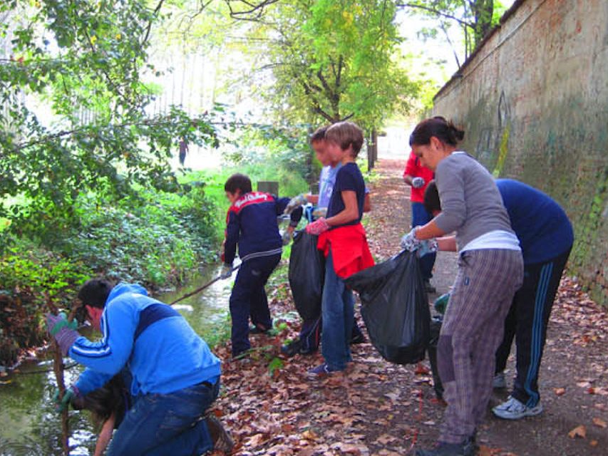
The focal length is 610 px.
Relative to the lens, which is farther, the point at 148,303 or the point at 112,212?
the point at 112,212

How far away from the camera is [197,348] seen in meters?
3.37

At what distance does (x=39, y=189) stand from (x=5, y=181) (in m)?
0.34

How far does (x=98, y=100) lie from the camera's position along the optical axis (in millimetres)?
8071

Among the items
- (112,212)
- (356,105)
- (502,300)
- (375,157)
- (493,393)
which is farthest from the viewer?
(375,157)

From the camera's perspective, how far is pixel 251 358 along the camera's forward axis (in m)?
5.79

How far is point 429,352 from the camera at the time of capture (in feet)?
13.5

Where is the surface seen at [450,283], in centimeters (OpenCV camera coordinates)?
(191, 73, 789)

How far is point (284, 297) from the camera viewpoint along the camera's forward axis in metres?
8.58

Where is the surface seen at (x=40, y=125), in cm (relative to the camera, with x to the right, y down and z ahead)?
(-300, -116, 698)

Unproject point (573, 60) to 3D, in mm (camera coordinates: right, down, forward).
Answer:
(3606, -2237, 8070)

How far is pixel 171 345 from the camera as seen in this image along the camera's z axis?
327 centimetres

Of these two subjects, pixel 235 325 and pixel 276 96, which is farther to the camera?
pixel 276 96

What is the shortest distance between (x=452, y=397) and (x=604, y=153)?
4.75 m

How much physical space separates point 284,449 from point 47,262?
6283mm

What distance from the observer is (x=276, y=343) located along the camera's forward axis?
19.9ft

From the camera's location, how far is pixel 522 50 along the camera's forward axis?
11.0 metres

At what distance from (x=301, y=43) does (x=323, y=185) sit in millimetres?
16957

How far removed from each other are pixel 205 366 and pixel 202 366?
0.08 ft

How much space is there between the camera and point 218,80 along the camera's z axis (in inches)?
978

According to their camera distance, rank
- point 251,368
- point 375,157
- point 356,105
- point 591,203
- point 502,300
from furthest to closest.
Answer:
point 375,157 → point 356,105 → point 591,203 → point 251,368 → point 502,300

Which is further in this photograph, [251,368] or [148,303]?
[251,368]

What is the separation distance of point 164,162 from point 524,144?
21.0ft
